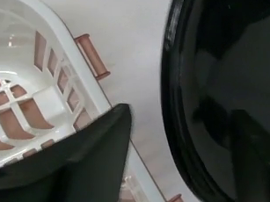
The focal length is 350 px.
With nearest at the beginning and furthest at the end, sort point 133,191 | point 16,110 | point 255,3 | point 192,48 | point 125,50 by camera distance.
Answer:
point 192,48
point 255,3
point 133,191
point 16,110
point 125,50

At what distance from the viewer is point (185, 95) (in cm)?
12.6

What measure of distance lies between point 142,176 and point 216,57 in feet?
0.564

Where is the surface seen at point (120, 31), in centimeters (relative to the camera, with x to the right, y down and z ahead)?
(-2.1, -10.0, 50.2)

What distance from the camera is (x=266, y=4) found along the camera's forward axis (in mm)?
165

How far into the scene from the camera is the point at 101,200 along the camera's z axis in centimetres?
11.4

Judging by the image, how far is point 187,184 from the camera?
0.139 meters

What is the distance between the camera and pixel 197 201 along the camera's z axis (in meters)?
0.469

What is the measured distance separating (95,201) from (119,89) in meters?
0.380

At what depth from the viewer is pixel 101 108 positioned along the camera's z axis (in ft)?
0.999

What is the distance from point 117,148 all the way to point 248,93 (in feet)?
0.254

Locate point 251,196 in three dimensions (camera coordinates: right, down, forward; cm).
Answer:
(3.1, 2.6, 9.1)

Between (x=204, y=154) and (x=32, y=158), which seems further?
(x=204, y=154)

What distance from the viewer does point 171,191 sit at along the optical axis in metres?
0.465

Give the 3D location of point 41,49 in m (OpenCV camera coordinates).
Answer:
(-0.094, -0.054, 0.372)

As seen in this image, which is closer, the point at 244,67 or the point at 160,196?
the point at 244,67

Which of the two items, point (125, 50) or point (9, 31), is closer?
point (9, 31)

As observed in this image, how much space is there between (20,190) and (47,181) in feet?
0.037

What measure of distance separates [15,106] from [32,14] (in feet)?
0.400

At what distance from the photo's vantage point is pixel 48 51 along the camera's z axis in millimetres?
358

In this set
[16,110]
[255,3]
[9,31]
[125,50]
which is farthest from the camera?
[125,50]

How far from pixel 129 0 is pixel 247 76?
0.381m

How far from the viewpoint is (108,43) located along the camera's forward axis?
49.6 centimetres
